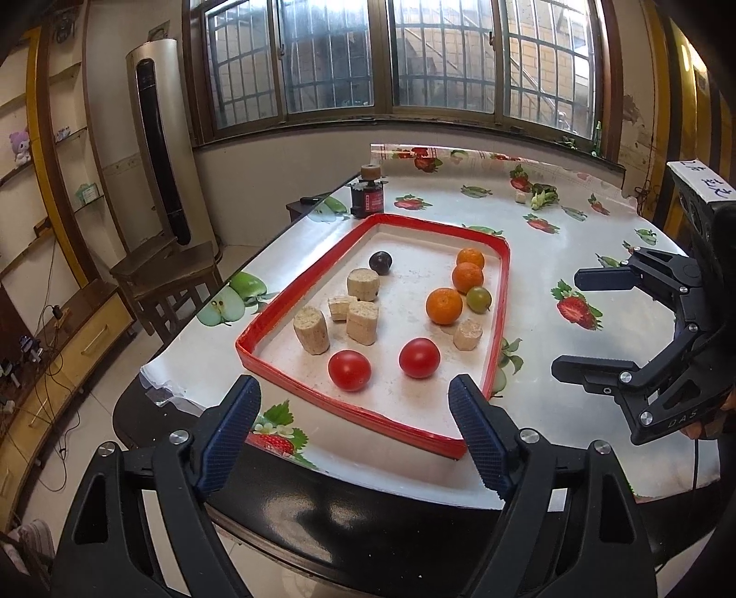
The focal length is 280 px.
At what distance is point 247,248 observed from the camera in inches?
82.43

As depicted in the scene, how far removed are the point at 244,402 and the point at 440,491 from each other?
141 mm

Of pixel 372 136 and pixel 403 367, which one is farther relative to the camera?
pixel 372 136

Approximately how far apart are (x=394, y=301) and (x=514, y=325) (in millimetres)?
133

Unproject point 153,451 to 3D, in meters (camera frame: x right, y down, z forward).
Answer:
(-0.058, 0.044, 0.059)

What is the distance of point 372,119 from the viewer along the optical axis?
1.268 meters

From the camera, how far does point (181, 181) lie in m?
1.495

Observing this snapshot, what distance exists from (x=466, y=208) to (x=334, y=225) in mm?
267

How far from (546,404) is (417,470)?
126 mm

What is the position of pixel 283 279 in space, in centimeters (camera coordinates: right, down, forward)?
(-8.7, -2.7, 34.4)

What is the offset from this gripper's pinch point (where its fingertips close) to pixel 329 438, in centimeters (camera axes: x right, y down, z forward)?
(-1.7, 6.3, 5.6)

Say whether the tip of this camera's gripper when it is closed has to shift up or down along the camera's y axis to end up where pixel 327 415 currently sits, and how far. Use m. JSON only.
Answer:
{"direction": "down", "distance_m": 0.051}

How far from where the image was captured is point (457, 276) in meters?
0.293

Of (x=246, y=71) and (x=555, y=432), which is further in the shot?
(x=246, y=71)

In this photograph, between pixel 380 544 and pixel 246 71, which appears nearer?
pixel 380 544

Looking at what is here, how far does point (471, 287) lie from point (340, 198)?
32.9 cm

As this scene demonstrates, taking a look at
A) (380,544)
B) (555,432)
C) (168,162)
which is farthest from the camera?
(168,162)

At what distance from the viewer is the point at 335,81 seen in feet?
4.402

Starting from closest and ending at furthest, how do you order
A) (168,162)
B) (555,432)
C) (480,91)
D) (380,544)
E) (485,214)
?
(380,544) → (555,432) → (485,214) → (480,91) → (168,162)

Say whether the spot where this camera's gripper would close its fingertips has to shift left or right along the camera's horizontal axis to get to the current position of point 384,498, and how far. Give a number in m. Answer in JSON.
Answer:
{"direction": "right", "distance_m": 0.020}

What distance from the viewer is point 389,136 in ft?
4.303

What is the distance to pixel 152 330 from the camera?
135.2cm

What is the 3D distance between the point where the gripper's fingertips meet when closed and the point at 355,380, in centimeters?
7.8

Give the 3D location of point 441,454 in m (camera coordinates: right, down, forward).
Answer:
(0.060, 0.104, 0.167)

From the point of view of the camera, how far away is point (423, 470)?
0.163 m

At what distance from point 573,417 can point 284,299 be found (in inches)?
11.65

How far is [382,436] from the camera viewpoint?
186mm
